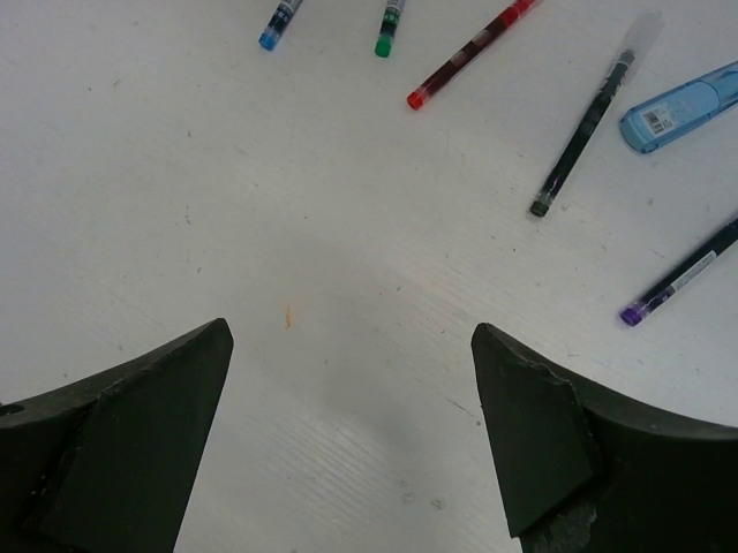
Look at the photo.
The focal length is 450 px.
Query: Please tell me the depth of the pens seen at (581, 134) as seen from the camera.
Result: ~10 inches.
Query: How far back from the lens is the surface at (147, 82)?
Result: ~12 inches.
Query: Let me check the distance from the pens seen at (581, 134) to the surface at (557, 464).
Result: ~9 inches.
